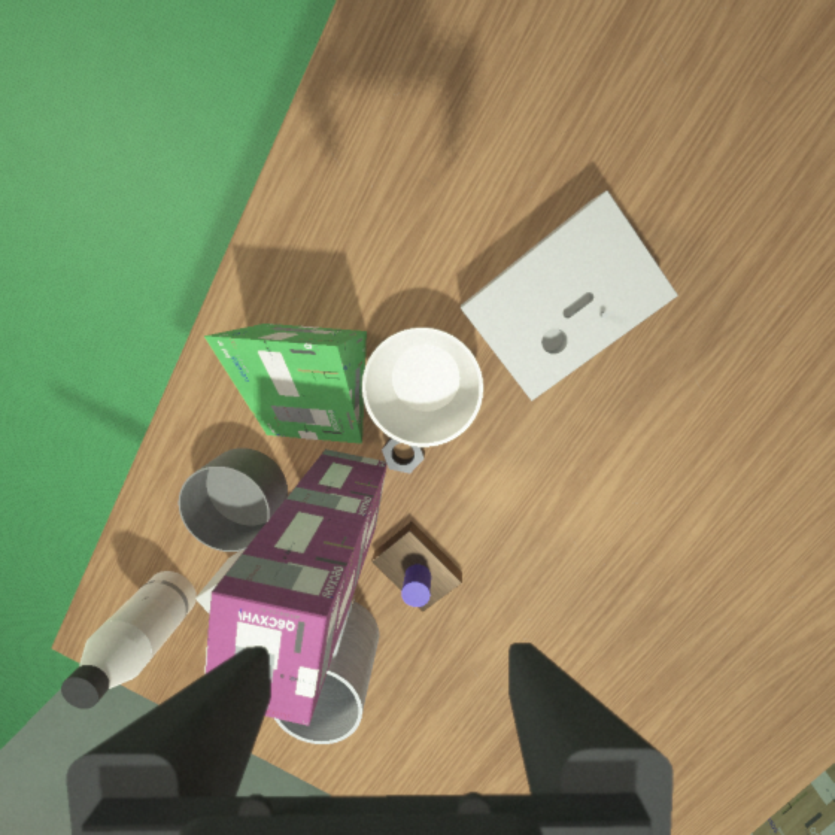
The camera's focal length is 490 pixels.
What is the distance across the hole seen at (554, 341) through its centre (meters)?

0.019

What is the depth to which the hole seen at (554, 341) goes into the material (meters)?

0.018

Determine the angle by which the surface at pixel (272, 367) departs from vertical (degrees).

44

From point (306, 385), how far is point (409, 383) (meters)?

0.094

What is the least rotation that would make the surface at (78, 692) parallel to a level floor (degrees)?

0

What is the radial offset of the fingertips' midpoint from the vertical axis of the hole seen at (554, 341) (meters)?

0.106

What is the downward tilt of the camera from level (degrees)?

74

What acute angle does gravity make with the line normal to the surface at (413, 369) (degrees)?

0

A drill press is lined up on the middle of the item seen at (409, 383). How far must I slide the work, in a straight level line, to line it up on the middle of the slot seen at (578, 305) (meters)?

0.128

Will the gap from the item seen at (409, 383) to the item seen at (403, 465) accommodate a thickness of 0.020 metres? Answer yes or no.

no

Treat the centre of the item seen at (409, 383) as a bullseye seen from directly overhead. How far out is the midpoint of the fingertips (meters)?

0.025

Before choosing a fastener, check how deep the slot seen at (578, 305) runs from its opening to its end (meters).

0.011

